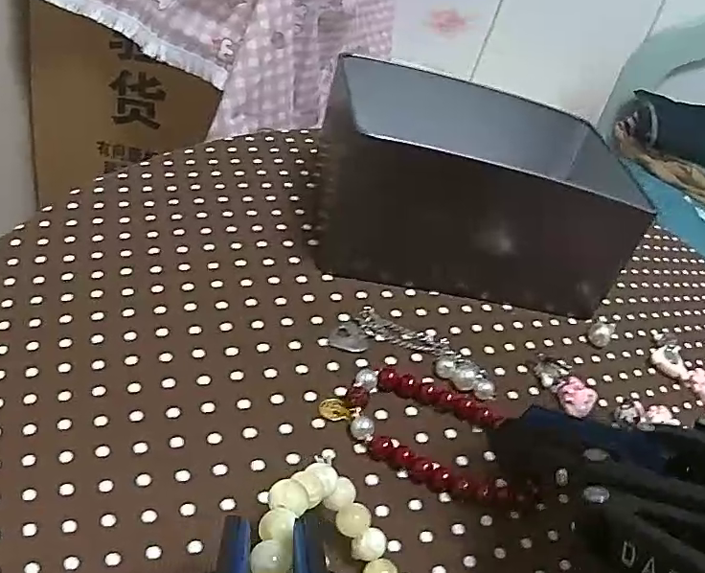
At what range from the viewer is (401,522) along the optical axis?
0.572 ft

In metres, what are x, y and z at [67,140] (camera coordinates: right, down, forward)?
(-0.511, -0.287, 0.985)

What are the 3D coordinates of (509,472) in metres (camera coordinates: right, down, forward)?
(0.057, 0.064, 0.200)

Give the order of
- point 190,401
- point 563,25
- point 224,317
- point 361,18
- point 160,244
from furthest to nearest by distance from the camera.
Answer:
1. point 563,25
2. point 361,18
3. point 160,244
4. point 224,317
5. point 190,401

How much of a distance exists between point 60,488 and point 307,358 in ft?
0.33

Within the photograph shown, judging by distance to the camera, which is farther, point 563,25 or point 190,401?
point 563,25

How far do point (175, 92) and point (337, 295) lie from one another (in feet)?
2.58

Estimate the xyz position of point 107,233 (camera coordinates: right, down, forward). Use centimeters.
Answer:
(-10.4, -2.5, 24.1)

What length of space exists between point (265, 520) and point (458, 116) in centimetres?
24.4

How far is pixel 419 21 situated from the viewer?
58.11 inches

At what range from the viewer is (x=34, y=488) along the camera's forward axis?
0.15 metres

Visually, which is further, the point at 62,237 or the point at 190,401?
the point at 62,237

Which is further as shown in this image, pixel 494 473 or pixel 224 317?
pixel 224 317

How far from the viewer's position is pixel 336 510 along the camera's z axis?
0.13m

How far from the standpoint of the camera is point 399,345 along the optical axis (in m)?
0.23

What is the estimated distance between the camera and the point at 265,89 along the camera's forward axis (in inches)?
31.20

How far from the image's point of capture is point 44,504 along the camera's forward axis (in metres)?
0.15

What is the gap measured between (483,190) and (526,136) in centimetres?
10.8

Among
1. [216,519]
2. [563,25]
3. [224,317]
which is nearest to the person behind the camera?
[216,519]

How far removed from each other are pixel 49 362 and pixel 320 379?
96 mm

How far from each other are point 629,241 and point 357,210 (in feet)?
0.41

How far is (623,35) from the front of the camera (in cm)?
139.5

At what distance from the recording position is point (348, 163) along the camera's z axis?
223mm
